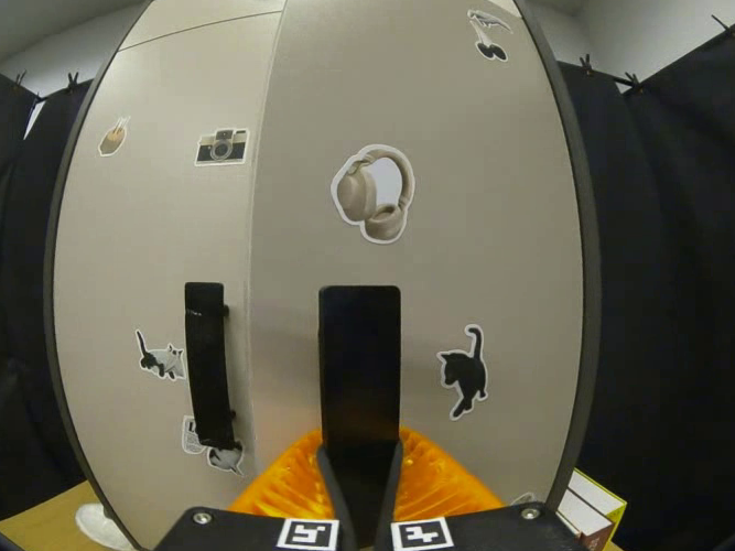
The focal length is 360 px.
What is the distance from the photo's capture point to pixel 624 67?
1244mm

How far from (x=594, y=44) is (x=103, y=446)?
2.842m

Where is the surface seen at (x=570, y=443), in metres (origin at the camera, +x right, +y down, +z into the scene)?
(0.178, 0.170, 0.241)

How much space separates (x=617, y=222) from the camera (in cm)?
77.3

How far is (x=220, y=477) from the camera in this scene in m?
0.255

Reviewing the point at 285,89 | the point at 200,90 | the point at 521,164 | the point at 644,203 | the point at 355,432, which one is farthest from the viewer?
the point at 644,203

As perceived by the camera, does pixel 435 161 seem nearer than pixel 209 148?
Yes

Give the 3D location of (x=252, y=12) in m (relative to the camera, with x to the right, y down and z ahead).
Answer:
(-0.139, -0.362, 0.299)

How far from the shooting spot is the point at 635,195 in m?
0.776

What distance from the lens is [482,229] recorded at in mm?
242

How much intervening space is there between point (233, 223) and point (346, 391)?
0.201m

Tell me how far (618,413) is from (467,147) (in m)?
0.936

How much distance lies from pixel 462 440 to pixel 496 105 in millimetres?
305

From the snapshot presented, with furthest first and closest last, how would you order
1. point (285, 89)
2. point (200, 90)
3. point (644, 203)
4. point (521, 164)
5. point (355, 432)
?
point (644, 203)
point (200, 90)
point (521, 164)
point (285, 89)
point (355, 432)

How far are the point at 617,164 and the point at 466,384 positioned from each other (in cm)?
96.7

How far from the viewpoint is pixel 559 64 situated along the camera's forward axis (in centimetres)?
83.5

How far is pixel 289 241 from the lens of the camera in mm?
210

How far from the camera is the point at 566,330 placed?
0.809 feet

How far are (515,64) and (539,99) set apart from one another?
50 mm

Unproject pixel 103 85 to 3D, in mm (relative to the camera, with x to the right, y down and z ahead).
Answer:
(-343, -275, 294)

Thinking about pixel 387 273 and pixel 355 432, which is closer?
pixel 355 432

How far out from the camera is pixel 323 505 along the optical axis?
8.7 cm
